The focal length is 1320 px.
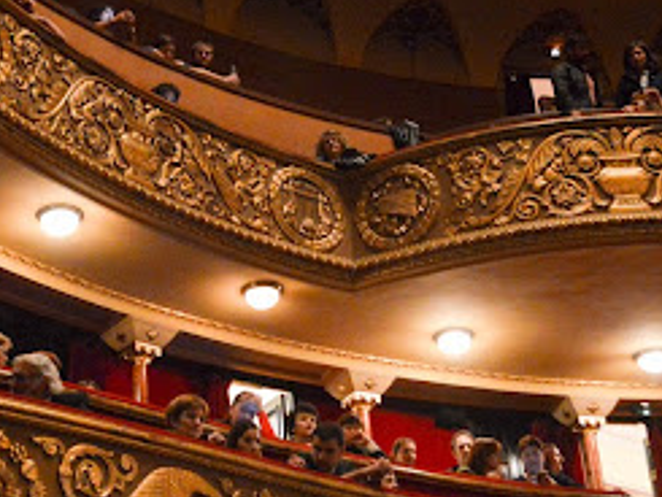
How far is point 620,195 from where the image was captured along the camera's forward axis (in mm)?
9616

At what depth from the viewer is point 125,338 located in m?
9.83

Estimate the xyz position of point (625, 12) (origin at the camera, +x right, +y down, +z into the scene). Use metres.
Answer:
(2.99, -2.43, 13.74)

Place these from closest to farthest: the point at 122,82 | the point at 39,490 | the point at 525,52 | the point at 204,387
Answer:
the point at 39,490 < the point at 122,82 < the point at 204,387 < the point at 525,52

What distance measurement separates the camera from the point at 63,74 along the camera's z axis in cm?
839

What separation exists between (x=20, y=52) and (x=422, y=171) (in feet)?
11.0

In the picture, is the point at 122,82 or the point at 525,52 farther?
the point at 525,52

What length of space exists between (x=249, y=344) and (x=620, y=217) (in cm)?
297

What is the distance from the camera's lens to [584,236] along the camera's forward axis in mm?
9443

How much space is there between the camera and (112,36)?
999cm

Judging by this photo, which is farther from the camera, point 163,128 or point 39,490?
point 163,128

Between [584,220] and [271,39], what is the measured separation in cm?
448

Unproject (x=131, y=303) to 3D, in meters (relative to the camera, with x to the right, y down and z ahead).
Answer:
(-1.49, 0.41, 9.80)

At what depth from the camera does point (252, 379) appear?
11.0 meters

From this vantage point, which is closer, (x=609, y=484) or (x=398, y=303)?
(x=398, y=303)

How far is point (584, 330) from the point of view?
1088cm

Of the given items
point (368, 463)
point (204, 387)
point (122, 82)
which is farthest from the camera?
point (204, 387)

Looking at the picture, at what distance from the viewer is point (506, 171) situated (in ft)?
32.3

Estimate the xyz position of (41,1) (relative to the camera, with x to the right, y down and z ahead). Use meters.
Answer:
(-2.11, -1.81, 9.39)

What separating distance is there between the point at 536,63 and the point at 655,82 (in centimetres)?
314

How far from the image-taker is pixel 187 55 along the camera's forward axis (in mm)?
11969

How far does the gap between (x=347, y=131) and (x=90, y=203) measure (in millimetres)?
3678

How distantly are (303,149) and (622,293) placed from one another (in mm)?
2804
